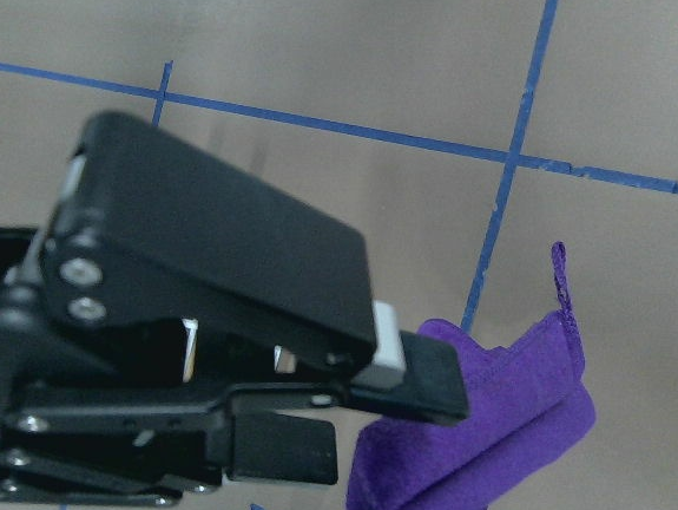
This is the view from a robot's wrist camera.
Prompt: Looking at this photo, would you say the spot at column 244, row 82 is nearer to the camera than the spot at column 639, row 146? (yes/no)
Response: No

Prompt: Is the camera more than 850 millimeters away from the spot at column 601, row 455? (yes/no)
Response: No

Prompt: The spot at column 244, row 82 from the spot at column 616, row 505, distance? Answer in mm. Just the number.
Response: 529

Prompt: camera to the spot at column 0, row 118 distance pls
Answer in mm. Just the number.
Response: 734

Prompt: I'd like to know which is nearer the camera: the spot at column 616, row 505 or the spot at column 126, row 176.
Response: spot at column 126, row 176

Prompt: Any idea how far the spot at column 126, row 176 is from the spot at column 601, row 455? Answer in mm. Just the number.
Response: 456

